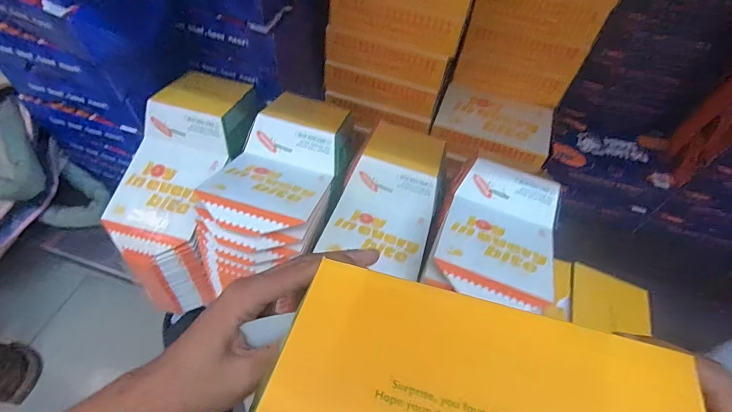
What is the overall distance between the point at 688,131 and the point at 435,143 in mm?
347

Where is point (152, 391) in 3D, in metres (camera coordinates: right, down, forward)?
(-0.114, 0.099, 0.211)

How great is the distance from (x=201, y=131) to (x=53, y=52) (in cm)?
16.1

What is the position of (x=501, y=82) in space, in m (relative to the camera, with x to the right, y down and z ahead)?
(0.212, -0.194, 0.618)

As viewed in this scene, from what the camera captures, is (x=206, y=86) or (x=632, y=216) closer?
(x=206, y=86)

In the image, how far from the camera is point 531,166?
0.595 metres

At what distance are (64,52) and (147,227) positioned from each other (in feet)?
0.657

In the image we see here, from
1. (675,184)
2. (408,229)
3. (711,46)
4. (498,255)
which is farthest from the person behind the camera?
(675,184)

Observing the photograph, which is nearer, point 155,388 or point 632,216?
point 155,388

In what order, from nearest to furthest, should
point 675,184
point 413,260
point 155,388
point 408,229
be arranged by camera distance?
1. point 155,388
2. point 413,260
3. point 408,229
4. point 675,184

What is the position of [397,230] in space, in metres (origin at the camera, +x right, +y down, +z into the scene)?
(0.036, 0.028, 0.452)

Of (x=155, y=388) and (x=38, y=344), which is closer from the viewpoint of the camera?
(x=155, y=388)

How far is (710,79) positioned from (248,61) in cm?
59.9

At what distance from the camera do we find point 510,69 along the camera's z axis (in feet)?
1.984

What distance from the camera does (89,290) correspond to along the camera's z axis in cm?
64.0

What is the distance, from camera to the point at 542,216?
41.4cm

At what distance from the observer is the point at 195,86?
20.04 inches

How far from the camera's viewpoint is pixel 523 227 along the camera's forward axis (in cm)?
41.1

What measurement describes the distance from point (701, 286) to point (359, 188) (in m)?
0.646

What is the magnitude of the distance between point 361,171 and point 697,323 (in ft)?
2.298

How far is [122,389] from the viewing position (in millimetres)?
213

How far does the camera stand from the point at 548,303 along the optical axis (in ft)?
1.072

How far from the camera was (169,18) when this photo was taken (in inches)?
17.76
